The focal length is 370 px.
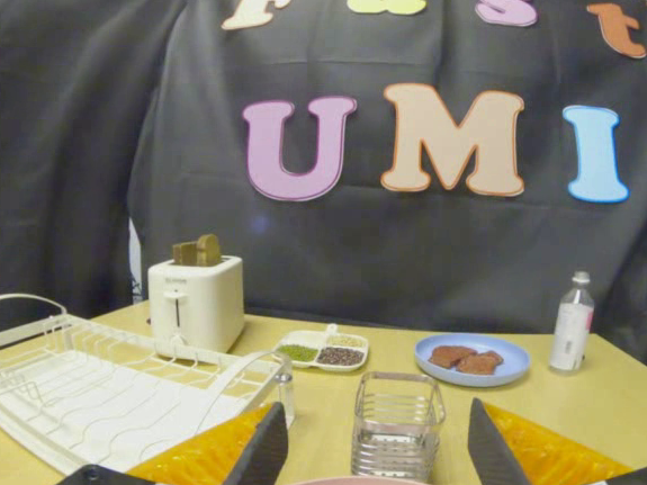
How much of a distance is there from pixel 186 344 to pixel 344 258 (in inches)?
19.90

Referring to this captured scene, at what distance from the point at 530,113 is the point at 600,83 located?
0.287 metres

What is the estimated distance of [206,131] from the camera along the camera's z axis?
3.193ft

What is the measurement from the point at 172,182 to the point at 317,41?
2.024 feet

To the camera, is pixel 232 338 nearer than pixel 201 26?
Yes

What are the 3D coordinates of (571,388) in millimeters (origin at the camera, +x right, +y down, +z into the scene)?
(393, 271, 452)

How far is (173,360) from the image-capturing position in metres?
0.549

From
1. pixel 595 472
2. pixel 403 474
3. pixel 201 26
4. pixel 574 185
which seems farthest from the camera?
pixel 201 26

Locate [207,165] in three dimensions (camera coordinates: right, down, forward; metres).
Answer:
(-0.327, -0.244, 0.975)

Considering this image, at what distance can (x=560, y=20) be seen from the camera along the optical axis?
760mm

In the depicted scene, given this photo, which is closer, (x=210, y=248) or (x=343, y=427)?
(x=343, y=427)

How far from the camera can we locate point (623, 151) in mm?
743

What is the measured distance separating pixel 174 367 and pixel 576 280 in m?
0.704

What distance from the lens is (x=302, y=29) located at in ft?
3.053

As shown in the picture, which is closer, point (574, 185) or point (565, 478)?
point (565, 478)

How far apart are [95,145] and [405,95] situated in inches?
34.68

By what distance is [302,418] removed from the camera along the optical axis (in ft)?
1.354

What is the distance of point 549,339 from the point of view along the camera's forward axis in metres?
0.711

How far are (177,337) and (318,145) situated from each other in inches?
25.19

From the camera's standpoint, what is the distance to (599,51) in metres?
0.735

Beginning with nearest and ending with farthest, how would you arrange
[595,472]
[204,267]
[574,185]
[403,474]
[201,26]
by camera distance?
[595,472] → [403,474] → [204,267] → [574,185] → [201,26]

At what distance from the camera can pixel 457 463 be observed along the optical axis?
300mm

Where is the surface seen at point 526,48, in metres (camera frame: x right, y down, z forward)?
(0.536, -0.658, 0.797)
